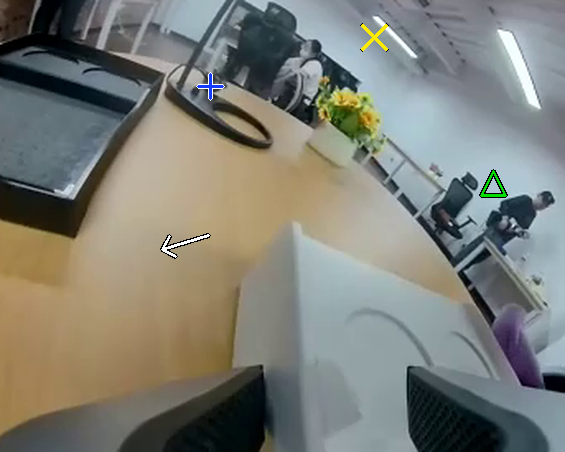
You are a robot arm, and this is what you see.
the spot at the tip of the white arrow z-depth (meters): 0.20
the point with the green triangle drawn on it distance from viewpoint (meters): 2.74
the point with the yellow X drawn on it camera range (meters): 4.25
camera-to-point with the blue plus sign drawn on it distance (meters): 0.48
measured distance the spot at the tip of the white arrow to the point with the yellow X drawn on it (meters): 5.94
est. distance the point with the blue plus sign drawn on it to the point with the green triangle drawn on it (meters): 3.87
